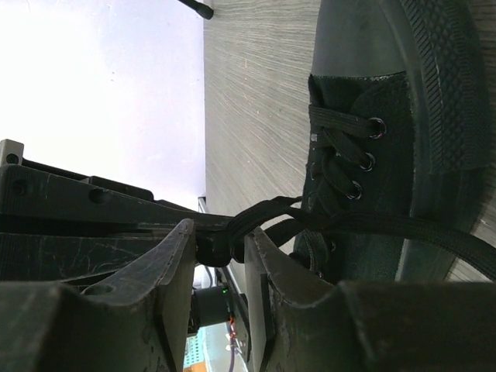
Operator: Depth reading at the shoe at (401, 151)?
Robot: 13.4 centimeters
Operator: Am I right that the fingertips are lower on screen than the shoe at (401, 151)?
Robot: yes
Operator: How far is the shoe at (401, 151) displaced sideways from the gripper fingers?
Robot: 7.4 centimeters right
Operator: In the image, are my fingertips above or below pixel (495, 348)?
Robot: above
